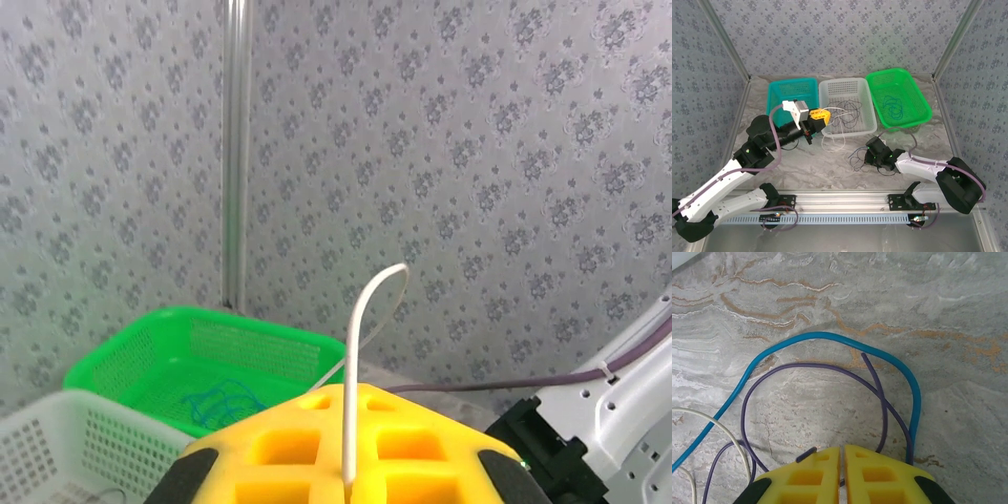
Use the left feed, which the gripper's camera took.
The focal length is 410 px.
Prompt: I wonder if the point at (349, 60) is further away from the camera than the point at (342, 420). Reply YES or NO.
Response: YES.

Prompt: Along the viewing direction, how far away is the point at (210, 154), in cm? A rough figure will do. Say it as you would aloud.
Response: Eighty-five centimetres.

Prompt: Depth of the point at (317, 43) from the viewer, in cm? A rough figure will do. Say it as you would aloud.
Response: Seventy-six centimetres.

Prompt: Guess how far the point at (485, 163) is from the lens. (in cm) A rough figure will do. Say it as you would aloud.
Response: Sixty-eight centimetres.

Prompt: What's the range from the camera to the point at (305, 273), in cm? A rough figure will do. Say it as you would aloud.
Response: Ninety-two centimetres.

Prompt: Where along the depth axis is the point at (466, 264), counting from the camera, in cm? A rough figure will do. Say it as you would aloud.
Response: Seventy-four centimetres.

Prompt: Measure how far the point at (485, 163) and the point at (342, 420) are from each other. (in cm) A rough figure will do. Say it as you would aloud.
Response: Sixty-eight centimetres.

